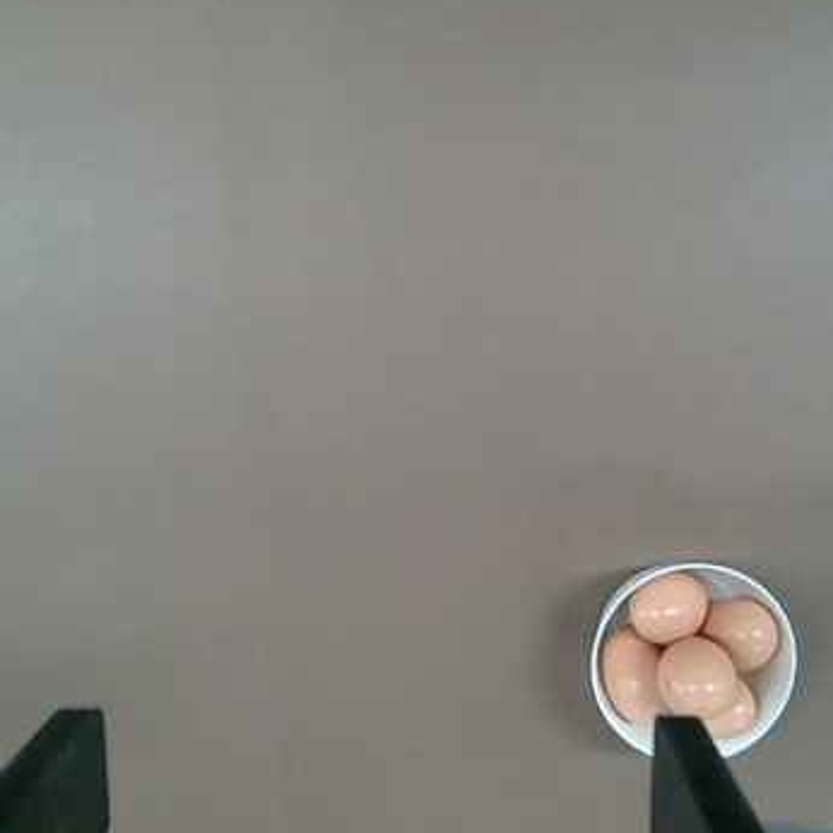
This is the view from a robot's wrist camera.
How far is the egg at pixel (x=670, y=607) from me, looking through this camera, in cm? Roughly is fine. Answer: About 52 centimetres from the camera.
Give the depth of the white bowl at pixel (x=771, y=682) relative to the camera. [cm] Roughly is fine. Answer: 53 centimetres from the camera.
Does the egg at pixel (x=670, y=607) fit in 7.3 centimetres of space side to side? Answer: Yes.
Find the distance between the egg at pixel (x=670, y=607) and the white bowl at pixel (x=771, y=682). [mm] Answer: Roughly 80 millimetres.
